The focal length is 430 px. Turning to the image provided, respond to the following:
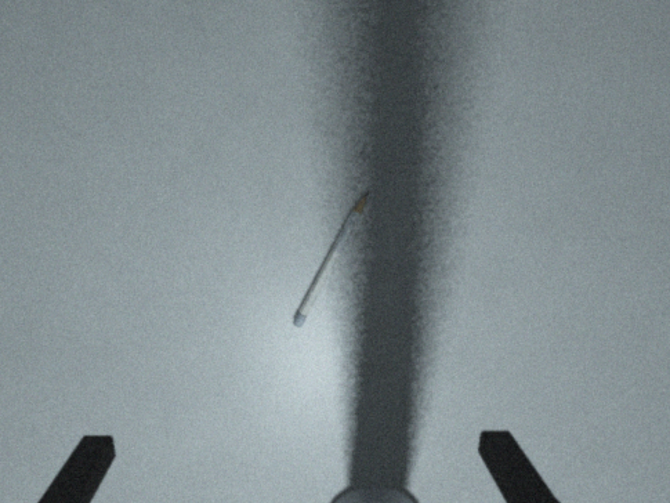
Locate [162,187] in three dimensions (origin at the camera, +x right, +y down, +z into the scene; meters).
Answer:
(-0.130, -0.048, 0.308)

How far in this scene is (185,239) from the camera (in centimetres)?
32.0

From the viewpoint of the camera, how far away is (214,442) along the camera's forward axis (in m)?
0.371

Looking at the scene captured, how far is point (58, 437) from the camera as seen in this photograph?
0.359 m

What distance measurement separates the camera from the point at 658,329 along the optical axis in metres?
0.367

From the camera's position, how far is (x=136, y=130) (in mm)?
296

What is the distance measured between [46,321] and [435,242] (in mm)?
317

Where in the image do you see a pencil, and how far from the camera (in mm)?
(329, 263), 325 mm

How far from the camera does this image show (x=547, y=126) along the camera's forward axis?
0.317m

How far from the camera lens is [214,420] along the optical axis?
1.196 feet

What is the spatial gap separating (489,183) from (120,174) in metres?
0.273

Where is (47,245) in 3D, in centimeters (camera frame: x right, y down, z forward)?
(-22.3, -0.5, 31.4)

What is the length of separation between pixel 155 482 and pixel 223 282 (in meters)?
0.205

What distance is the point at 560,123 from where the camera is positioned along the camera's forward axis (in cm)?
31.7
